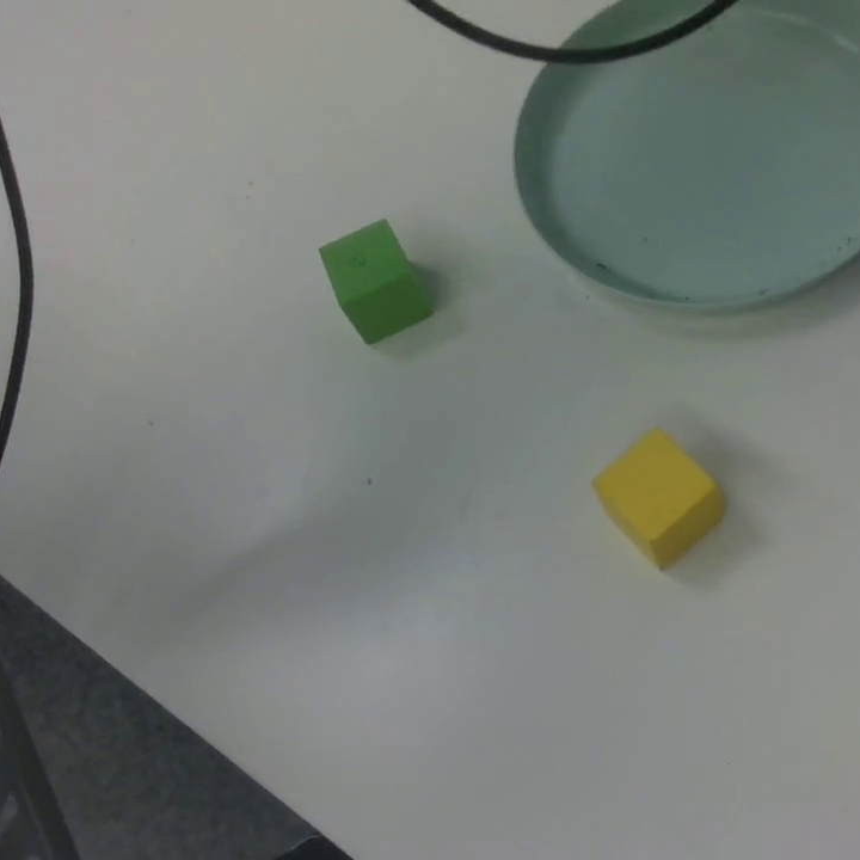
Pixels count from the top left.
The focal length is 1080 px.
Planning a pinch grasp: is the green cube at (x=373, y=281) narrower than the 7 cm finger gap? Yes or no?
Yes

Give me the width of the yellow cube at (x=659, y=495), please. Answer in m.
Maybe 0.045 m.

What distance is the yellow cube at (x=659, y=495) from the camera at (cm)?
Somewhere near 40.9 cm.

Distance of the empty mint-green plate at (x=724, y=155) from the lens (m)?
I'd estimate 0.505 m.

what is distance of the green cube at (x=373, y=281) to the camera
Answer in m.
Around 0.475 m.

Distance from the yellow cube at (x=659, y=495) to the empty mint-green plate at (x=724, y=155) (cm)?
I'd say 18.6 cm.

